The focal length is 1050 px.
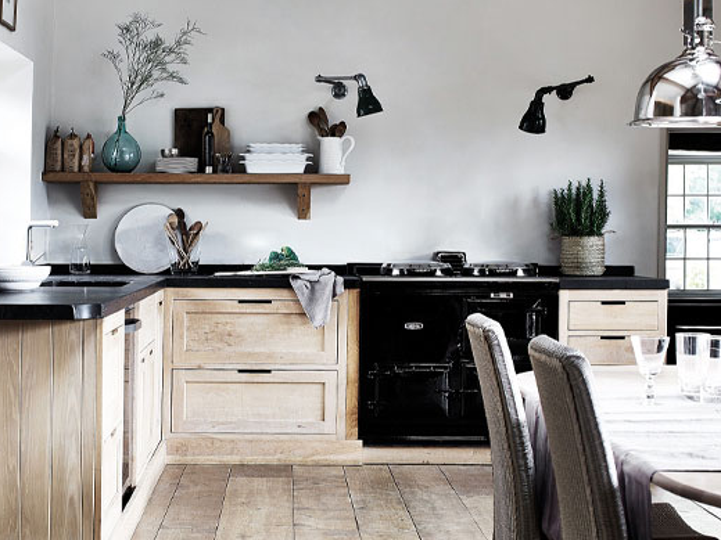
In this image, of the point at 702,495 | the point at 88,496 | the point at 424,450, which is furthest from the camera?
the point at 424,450

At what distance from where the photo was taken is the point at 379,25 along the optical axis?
5575 millimetres

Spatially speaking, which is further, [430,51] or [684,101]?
[430,51]

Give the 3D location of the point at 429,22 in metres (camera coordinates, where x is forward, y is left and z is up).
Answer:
(5.59, -0.37, 1.32)

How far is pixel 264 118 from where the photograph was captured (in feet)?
18.2

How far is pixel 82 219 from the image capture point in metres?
5.53

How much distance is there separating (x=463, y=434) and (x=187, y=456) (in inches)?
52.2

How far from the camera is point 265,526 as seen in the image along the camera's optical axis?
155 inches

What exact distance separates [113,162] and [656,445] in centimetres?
386

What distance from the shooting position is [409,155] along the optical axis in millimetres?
5610

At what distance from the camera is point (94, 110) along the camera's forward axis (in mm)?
5530

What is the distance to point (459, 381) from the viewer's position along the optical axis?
5.06 meters

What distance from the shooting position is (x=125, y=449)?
158 inches

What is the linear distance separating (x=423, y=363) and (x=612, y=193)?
151 centimetres

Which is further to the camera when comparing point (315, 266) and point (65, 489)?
point (315, 266)

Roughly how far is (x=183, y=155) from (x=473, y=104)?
5.13ft

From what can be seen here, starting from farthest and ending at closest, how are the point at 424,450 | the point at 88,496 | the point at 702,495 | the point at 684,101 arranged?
the point at 424,450 → the point at 88,496 → the point at 684,101 → the point at 702,495

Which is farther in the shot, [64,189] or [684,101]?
[64,189]

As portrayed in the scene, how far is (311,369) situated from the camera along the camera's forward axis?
496cm

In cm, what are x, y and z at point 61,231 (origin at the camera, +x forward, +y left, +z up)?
(548, 155, 20)

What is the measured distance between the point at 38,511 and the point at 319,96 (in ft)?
9.78

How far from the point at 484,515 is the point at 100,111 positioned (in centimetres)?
294

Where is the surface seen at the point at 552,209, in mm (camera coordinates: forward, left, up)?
(5657, -1036, 325)
